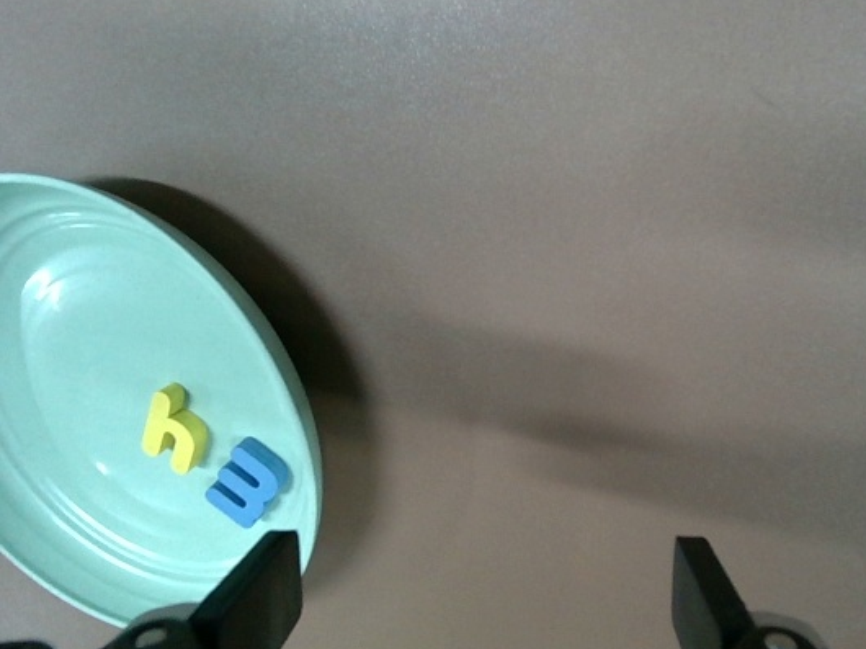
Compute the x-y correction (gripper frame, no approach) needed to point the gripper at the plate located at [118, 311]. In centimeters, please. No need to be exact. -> Aligning the claw with the plate located at [118, 311] in the end effector's frame takes 15 centimeters left and 6 centimeters up.
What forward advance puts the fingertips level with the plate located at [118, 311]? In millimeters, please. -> 92 millimeters or so.
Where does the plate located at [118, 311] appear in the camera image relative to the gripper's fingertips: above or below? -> In the camera image, the plate located at [118, 311] is above the gripper's fingertips.
